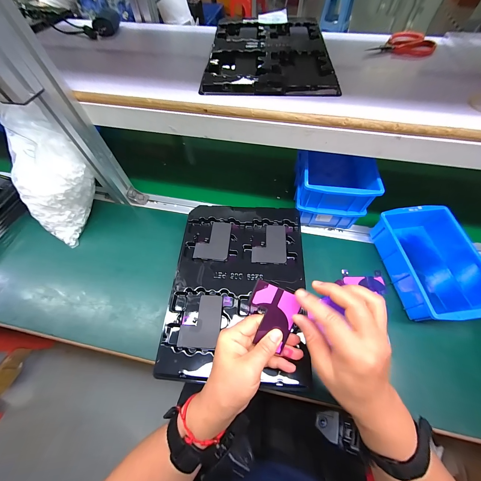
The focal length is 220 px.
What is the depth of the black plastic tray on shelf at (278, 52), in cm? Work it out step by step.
Edges: (199, 88), (341, 90)
Real size: about 25.9 cm
Size in the image = sqrt((341 - 199)^2 + (90 - 88)^2) = 142 px
Distance from the camera = focal length * real size / size in the image = 220 * 25.9 / 142 = 40.1 cm
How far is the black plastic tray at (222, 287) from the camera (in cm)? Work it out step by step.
Edges: (262, 207), (262, 386)
Real size: about 29.2 cm
Size in the image = 386 - 207 = 179 px
Distance from the camera = focal length * real size / size in the image = 220 * 29.2 / 179 = 35.9 cm
